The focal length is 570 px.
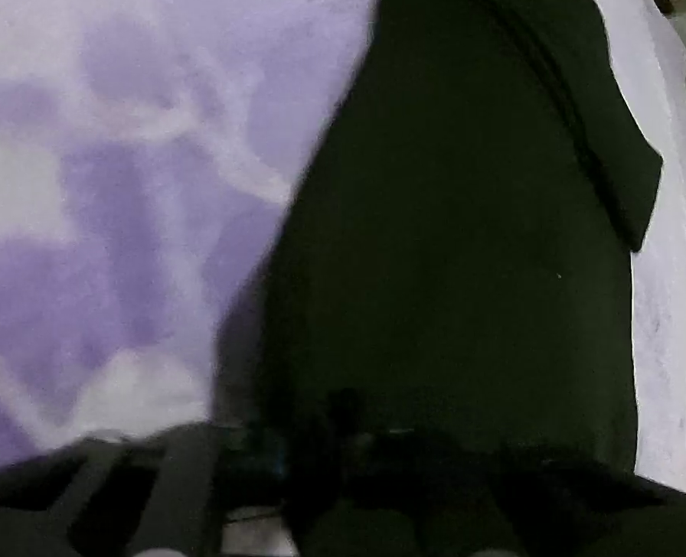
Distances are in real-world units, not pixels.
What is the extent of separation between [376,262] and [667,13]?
2.568m

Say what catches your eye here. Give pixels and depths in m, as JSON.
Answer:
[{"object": "black shirt", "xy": [453, 192], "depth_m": 0.246}, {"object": "bed", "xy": [10, 70], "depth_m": 0.096}]

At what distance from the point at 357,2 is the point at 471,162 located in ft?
0.300

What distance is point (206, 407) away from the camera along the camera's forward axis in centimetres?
13.8

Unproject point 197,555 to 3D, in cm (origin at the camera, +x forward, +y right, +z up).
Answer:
(6.2, -1.7, -3.4)

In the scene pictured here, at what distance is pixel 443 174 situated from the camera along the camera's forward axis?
245 millimetres

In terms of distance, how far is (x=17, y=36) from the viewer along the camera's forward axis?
9.5 centimetres

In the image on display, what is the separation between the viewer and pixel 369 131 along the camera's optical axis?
0.708 feet

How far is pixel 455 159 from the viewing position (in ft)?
0.833

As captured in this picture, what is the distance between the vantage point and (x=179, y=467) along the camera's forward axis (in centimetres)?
8.6

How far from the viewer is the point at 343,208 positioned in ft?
0.630

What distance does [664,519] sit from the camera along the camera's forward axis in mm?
65

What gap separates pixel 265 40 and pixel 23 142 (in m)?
0.095

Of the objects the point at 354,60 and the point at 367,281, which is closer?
the point at 367,281

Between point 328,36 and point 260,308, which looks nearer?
point 260,308

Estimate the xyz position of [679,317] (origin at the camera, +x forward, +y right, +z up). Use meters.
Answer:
(0.776, 0.521, -0.065)

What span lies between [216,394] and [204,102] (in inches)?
3.00

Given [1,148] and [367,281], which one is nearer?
[1,148]
